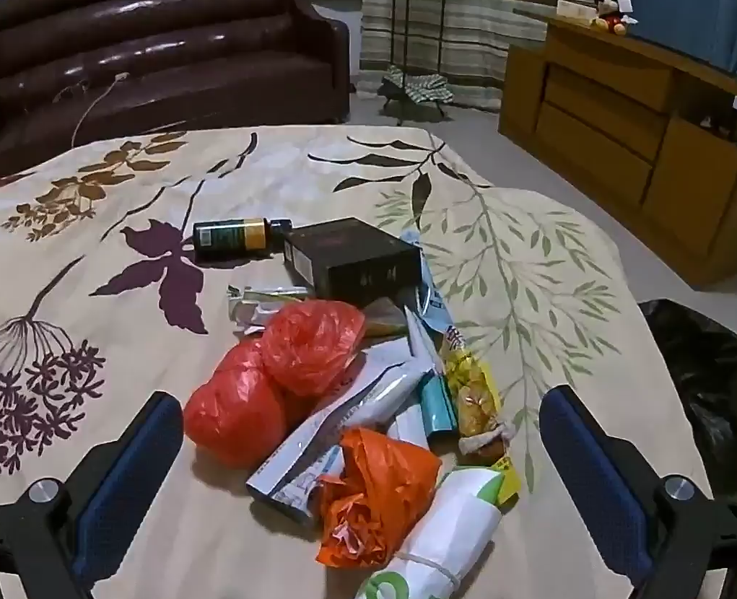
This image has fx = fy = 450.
camera depth of pixel (436, 418) (meters):
0.194
closer to viewer pixel (720, 365) vs pixel (666, 177):
pixel (720, 365)
pixel (374, 505) z distance from camera (meters):
0.143
